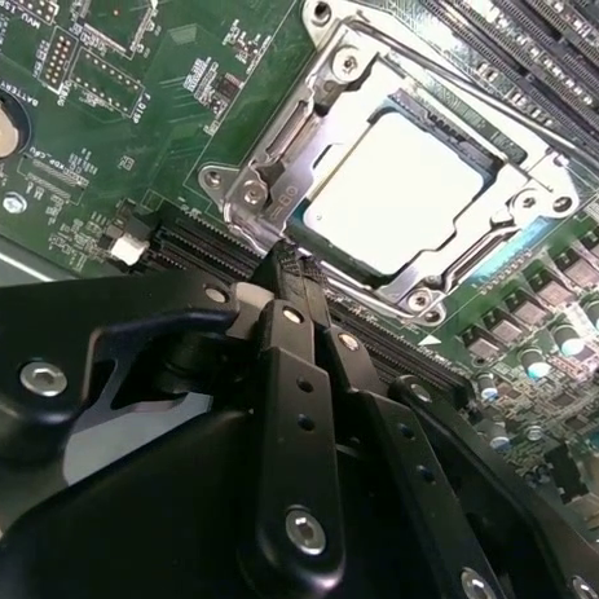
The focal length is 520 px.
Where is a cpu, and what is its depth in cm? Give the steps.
Pixel: (396, 192)
Edges: (351, 255), (441, 141)
Apparent size = sqrt((441 - 351)^2 + (255 - 141)^2) = 145 px
Actual size: about 4.3 cm
Depth = focal length * actual size / apparent size = 520 * 4.3 / 145 = 15.4 cm
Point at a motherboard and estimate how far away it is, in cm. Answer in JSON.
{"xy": [119, 79], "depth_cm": 14.7}
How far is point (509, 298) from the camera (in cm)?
18.1
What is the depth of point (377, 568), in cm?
7.0
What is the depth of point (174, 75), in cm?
14.5
